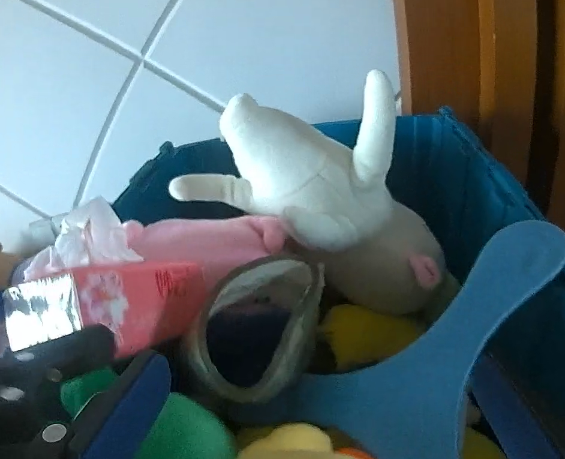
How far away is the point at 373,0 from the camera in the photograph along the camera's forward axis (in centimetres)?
52.0

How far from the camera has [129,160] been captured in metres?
0.678

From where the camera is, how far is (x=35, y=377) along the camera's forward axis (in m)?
0.102

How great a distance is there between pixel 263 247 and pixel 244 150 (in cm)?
7.7

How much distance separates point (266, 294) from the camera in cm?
26.1

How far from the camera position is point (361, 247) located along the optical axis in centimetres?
28.8

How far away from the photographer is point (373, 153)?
0.268m

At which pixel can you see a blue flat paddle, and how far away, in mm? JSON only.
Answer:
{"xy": [480, 326], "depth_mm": 167}

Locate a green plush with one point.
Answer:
(173, 446)

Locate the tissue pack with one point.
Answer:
(132, 303)

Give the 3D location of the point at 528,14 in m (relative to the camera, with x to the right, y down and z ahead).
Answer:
(0.344, -0.320, 0.381)

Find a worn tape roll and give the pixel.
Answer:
(264, 326)

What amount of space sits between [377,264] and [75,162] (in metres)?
0.660

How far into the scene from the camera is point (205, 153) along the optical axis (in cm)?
52.5

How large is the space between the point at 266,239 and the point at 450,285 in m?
0.155

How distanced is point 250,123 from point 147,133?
452 mm

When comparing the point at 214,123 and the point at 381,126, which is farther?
the point at 214,123

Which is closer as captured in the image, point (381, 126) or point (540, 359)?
point (540, 359)

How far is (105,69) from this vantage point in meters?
0.582

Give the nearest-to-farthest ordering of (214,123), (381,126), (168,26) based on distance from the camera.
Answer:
(381,126)
(168,26)
(214,123)

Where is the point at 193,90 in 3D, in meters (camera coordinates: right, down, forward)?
(-0.161, -0.245, 0.612)
